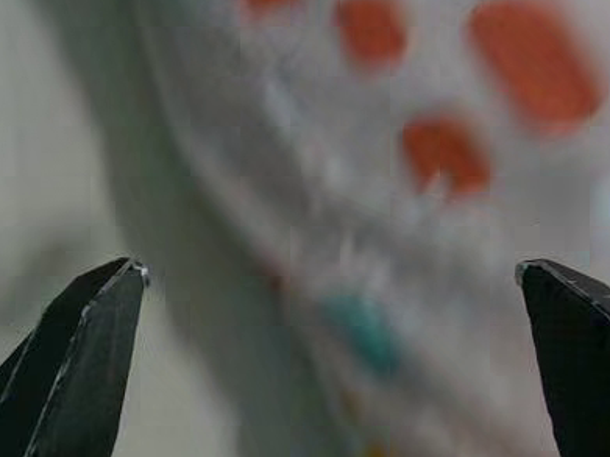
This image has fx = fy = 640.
(1) camera to the surface at (604, 357) distance pls
Report lengths in centimeters. Return JSON.
Solution: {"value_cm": 8.8}
(2) camera to the surface at (442, 303) distance pls
Report lengths in centimeters. Return JSON.
Solution: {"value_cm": 17.2}
(3) camera to the surface at (593, 130) distance pls
Report lengths in centimeters. Return JSON.
Solution: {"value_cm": 13.8}
(4) camera to the surface at (534, 326) distance pls
Report lengths in centimeters. Return JSON.
Solution: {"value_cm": 11.1}
(5) camera to the surface at (568, 387) distance pls
Report lengths in centimeters. Return JSON.
Solution: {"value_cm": 9.8}
